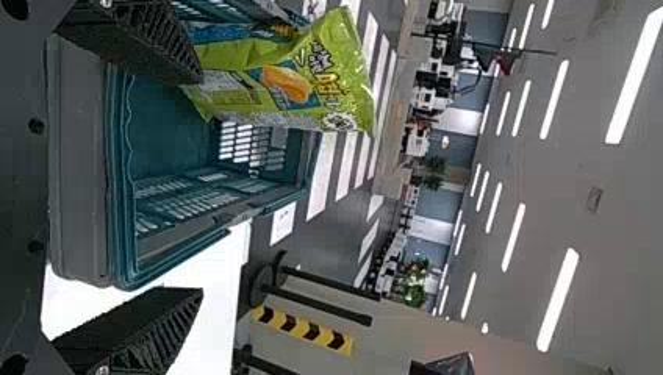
Question: Between the blue packet near (235, 30) and the point at (613, 83), which is nearer the lens?
Answer: blue packet near (235, 30)

Question: Quick sanity check: the point at (327, 349) more than 10 feet out from the camera? Write 1 for yes and 0 for no.
Answer: 0

Question: How far back from the lens is the point at (394, 192) (feet)? No need to be exact.
Answer: 22

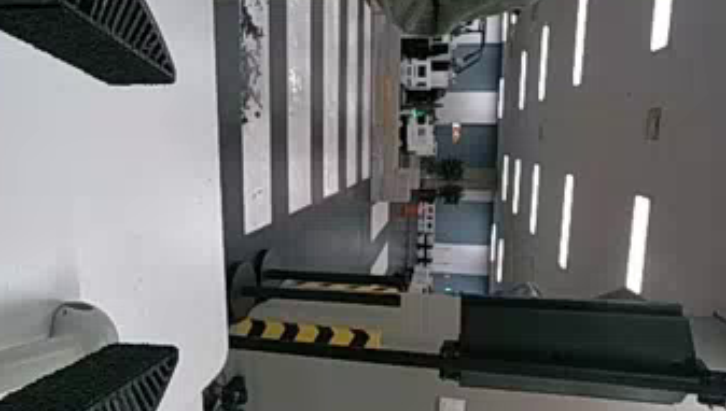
Question: Between the point at (610, 328) and the scanner near (46, 353), which is nearer the lens?
Answer: scanner near (46, 353)

Question: Quick sanity check: the point at (571, 112) more than 50 feet out from the camera? Write 1 for yes and 0 for no.
Answer: 0

Question: How far back from the lens is the point at (324, 222) (feet)? No need to be exact.
Answer: 14

